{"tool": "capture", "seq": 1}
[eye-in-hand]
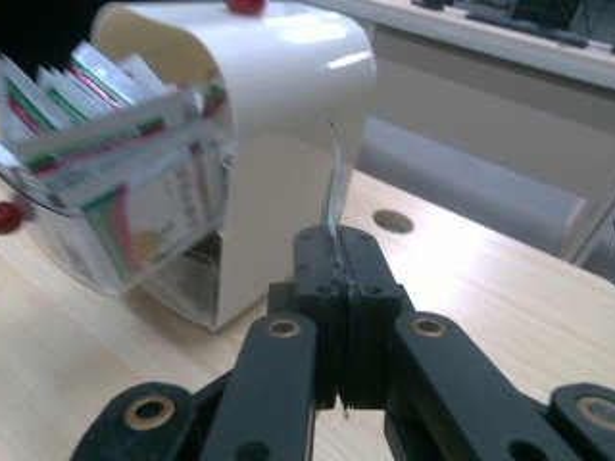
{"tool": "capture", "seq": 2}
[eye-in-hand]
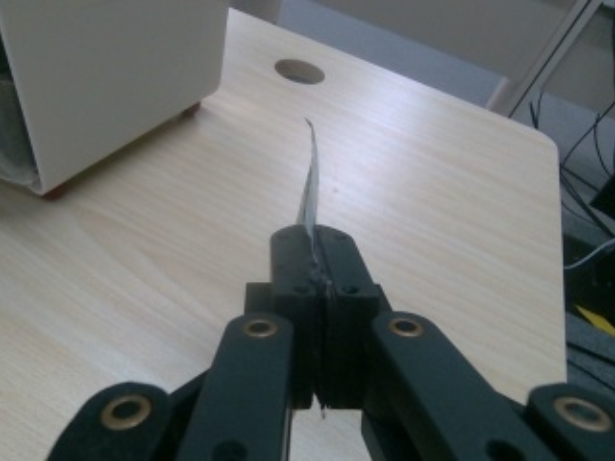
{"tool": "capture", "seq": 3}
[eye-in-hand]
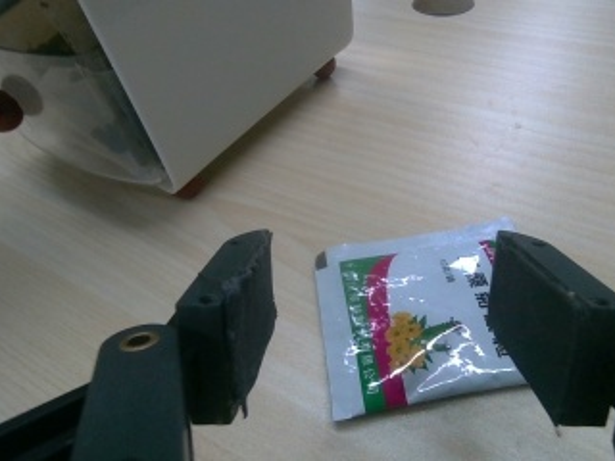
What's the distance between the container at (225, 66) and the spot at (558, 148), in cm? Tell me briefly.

Just about 16.4 cm.

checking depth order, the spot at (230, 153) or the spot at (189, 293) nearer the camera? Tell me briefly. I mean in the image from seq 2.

The spot at (189, 293), it seems.

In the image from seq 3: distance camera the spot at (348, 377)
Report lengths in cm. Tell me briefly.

Close to 13.6 cm.

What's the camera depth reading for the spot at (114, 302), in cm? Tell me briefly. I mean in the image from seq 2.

Close to 18.8 cm.

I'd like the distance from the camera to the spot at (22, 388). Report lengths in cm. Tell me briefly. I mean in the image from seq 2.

I'd say 15.3 cm.

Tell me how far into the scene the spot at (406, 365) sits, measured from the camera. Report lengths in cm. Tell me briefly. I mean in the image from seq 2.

Maybe 6.3 cm.

